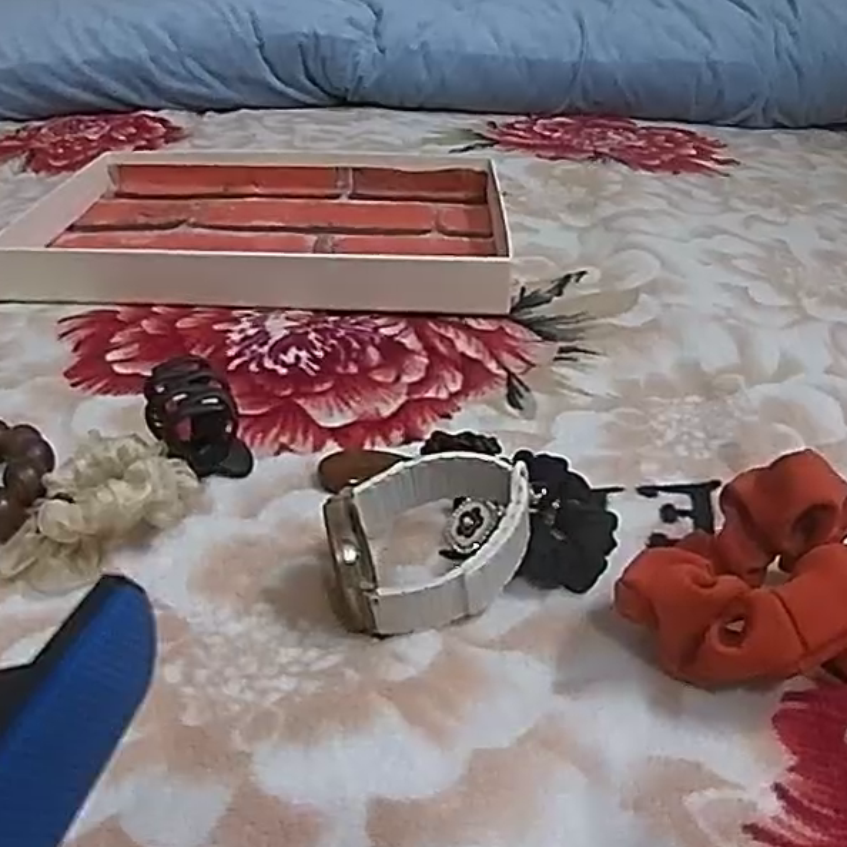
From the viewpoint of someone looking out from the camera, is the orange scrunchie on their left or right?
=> right
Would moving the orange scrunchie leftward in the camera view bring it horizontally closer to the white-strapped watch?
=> yes
